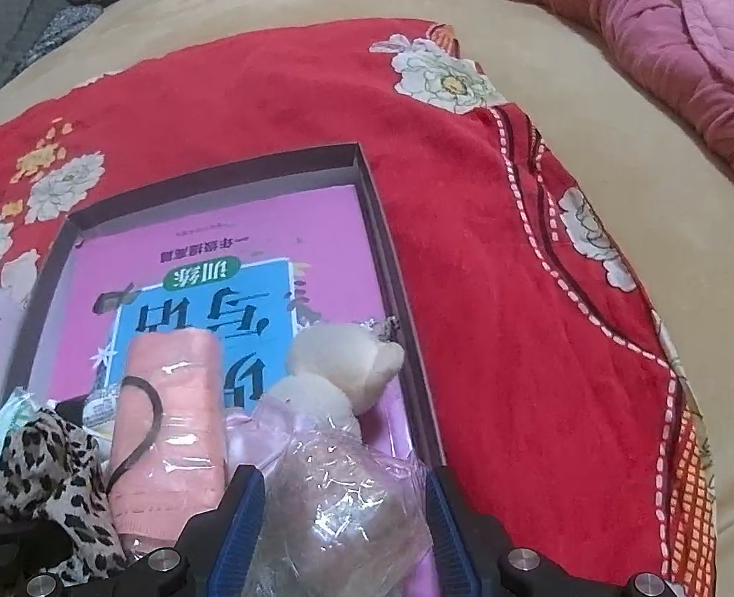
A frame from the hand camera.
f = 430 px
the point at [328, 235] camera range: 264 mm
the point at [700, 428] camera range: 158 mm
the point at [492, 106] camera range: 329 mm
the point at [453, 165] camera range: 291 mm
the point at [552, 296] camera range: 225 mm
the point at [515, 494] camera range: 159 mm
